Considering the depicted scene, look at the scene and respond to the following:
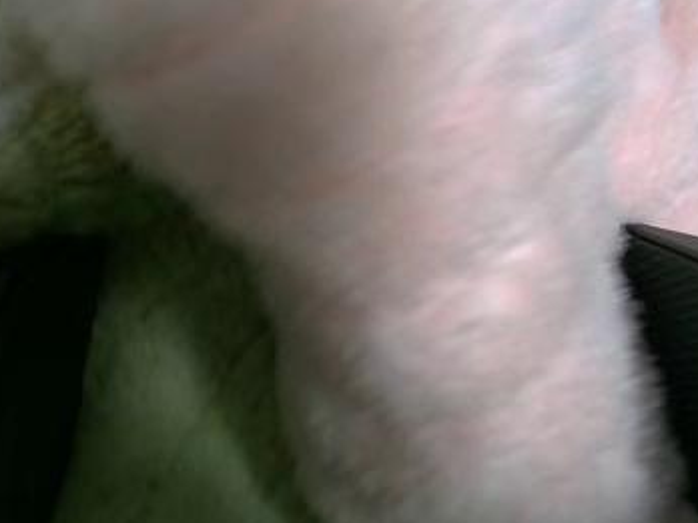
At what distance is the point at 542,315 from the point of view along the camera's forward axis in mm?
69

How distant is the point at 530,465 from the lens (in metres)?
0.072

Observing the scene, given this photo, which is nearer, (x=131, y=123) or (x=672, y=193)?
(x=131, y=123)

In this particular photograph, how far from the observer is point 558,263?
70 mm

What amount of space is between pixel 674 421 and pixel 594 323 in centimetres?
1.6

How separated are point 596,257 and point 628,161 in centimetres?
2.6

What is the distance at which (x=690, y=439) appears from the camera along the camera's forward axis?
8.2cm

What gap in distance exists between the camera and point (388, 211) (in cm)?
6.2

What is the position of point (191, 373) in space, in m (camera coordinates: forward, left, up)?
(0.088, 0.017, -0.012)

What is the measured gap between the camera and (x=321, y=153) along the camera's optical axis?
6.2cm

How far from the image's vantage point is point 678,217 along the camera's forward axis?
104 mm

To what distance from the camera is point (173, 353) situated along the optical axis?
0.088m

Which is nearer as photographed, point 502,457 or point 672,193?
point 502,457

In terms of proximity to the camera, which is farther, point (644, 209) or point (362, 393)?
point (644, 209)

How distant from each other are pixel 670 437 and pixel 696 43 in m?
0.055

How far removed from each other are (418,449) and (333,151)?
0.028m

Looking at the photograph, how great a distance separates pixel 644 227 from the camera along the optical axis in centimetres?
9.5

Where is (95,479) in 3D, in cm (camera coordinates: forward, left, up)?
(8.5, 2.7, -2.4)

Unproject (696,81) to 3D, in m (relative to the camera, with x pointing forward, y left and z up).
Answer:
(0.106, -0.046, 0.024)
